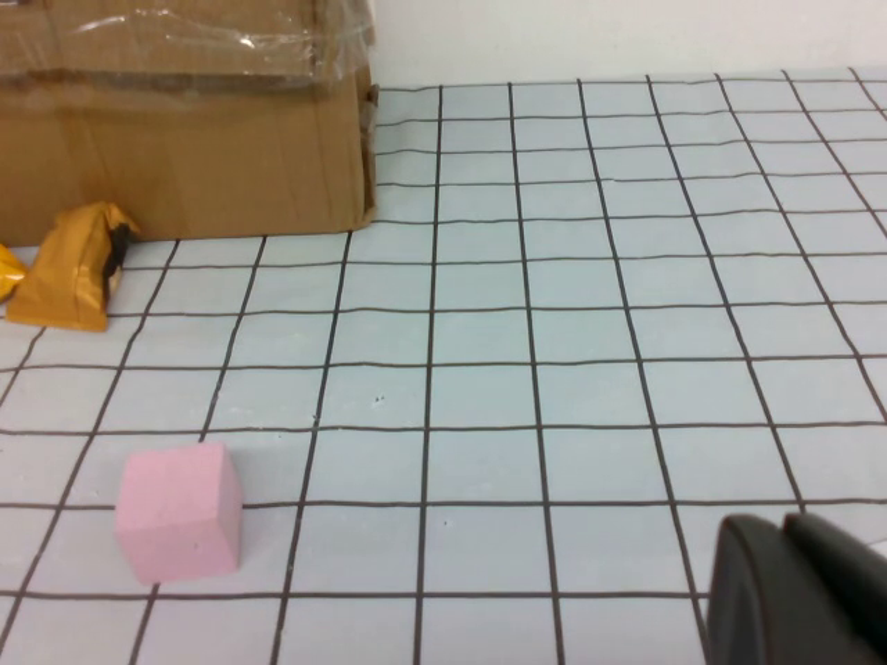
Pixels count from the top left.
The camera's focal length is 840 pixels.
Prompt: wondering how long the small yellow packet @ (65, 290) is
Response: It's about 7cm long.

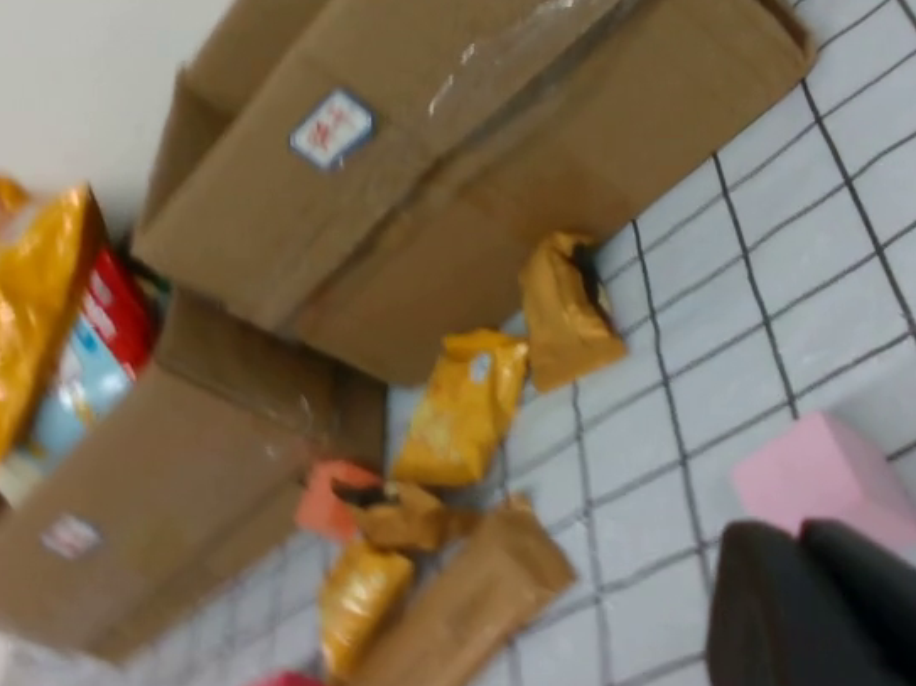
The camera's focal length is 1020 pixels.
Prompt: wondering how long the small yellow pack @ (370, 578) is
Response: It's about 6cm long.

